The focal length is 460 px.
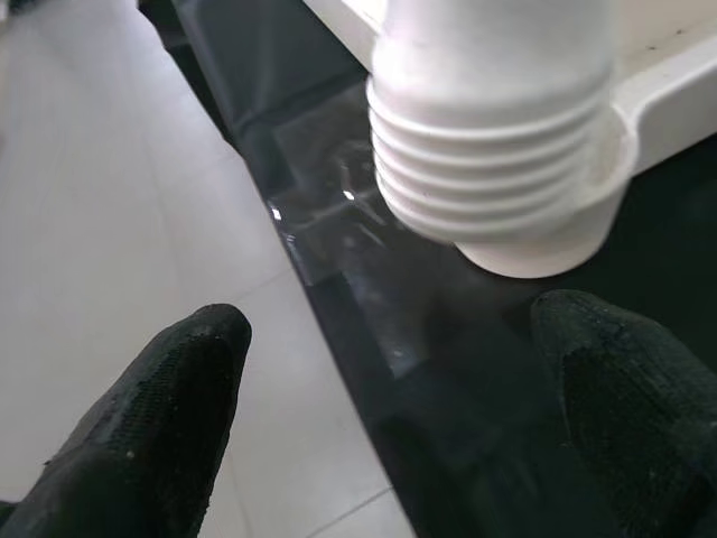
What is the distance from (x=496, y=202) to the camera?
103 millimetres

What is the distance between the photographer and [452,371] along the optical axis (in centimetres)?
16.1

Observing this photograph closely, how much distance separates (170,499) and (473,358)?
0.116 metres

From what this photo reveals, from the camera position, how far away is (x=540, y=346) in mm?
95

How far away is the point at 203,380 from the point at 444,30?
83 millimetres

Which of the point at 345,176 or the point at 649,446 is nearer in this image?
the point at 649,446

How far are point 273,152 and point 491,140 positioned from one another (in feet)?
0.604

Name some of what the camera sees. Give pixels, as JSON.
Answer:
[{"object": "round corner socket", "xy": [560, 230]}]

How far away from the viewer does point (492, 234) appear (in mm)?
112

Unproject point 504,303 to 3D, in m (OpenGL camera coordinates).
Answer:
(0.052, -0.010, -0.170)

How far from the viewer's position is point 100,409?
65 millimetres

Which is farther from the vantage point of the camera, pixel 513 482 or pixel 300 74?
pixel 300 74

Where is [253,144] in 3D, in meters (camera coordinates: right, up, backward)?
(-0.064, 0.077, -0.266)

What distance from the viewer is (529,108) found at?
0.092 metres

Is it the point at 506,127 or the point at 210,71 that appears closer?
the point at 506,127

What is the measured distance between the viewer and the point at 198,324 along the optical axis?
3.28 inches

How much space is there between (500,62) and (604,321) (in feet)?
0.179

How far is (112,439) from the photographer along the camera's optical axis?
0.061 metres
